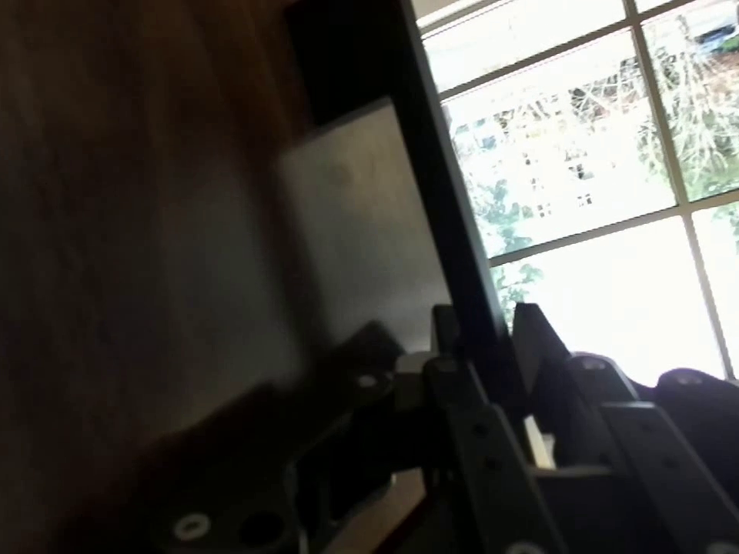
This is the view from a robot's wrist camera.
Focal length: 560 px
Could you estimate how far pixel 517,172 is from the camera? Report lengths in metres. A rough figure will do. Pixel 517,172 sits about 2.82 metres away.
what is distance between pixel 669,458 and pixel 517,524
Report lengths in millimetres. Somewhere around 33 millimetres.
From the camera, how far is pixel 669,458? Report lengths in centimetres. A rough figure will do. Maybe 9 centimetres.
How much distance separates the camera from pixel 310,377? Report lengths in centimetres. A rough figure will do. About 14 centimetres from the camera.
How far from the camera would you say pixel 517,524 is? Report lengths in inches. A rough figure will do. Its depth is about 3 inches.
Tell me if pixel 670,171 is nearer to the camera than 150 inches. Yes
